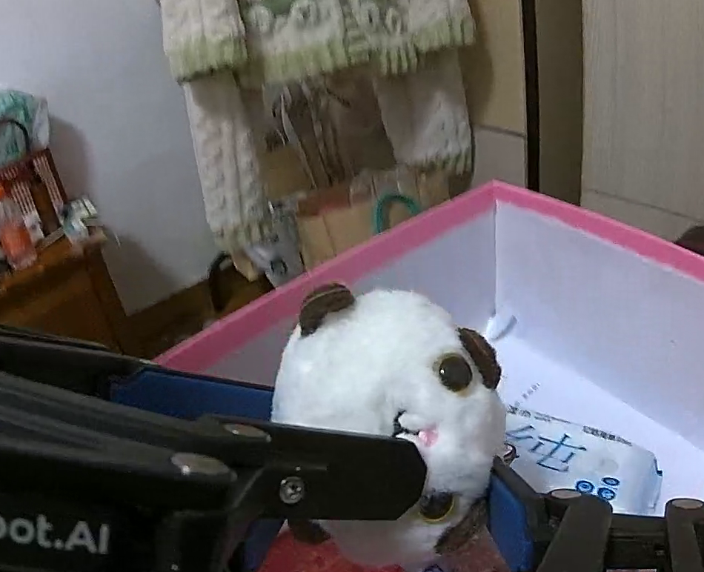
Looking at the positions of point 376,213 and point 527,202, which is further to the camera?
point 376,213

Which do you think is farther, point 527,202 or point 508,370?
point 508,370

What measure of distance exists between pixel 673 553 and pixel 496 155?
1.194 m

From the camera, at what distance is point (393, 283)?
285mm

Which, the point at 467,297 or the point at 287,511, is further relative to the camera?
the point at 467,297

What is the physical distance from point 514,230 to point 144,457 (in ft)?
0.917

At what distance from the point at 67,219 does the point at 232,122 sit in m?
0.493

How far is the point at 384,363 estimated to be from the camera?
124 millimetres

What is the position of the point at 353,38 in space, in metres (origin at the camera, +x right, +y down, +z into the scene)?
(-0.002, -0.430, 0.893)

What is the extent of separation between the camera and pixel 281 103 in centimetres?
144.0

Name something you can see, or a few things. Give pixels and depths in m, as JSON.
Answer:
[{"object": "toy", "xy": [383, 392], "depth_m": 0.121}, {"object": "white tissue pack", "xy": [582, 465], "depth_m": 0.219}, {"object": "box", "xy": [648, 304], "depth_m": 0.253}]

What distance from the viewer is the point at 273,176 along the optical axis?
4.875 ft

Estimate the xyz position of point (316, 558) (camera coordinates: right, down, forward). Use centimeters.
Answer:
(-1.8, 12.9, 24.0)

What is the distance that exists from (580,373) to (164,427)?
29.0cm

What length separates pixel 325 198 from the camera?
1237 mm

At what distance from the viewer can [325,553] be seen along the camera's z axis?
24.2 cm

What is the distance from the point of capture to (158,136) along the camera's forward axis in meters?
1.415

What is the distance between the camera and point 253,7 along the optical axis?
809 mm
